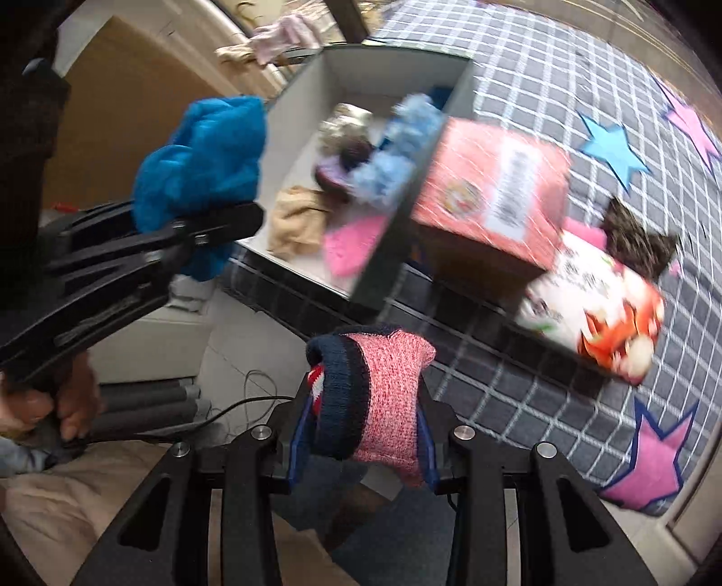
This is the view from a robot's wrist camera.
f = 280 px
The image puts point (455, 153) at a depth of 5 inches.
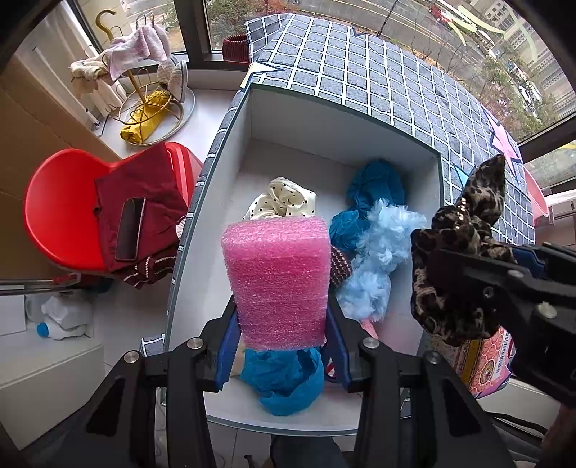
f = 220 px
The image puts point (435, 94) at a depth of 12 inches.
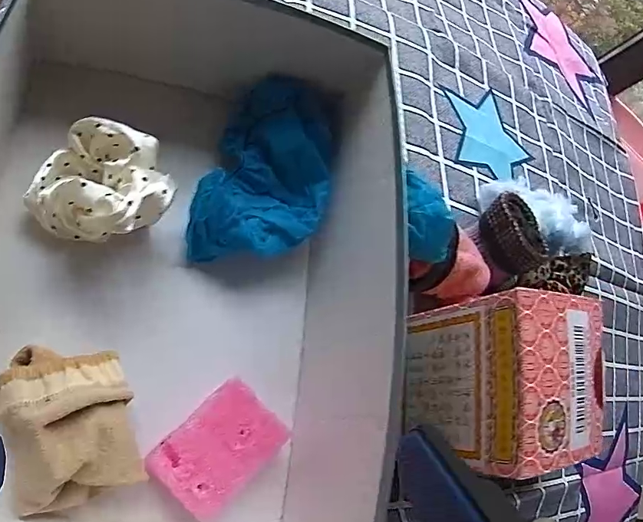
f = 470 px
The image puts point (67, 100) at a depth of 10 inches.
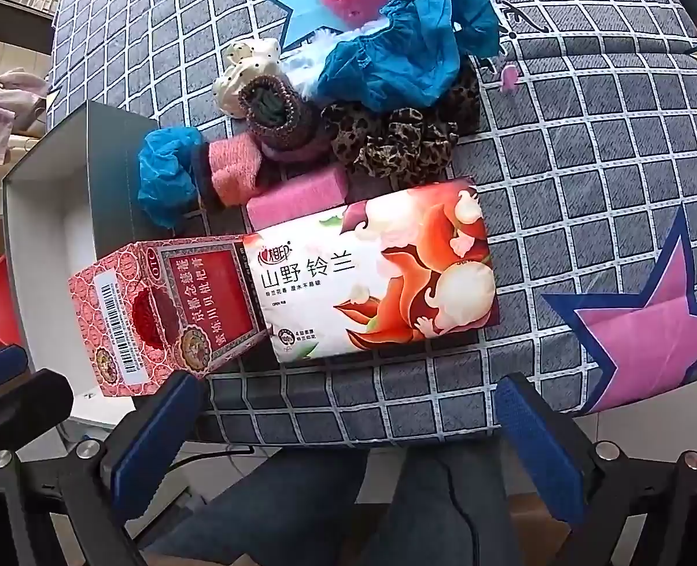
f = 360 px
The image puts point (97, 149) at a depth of 9 inches.
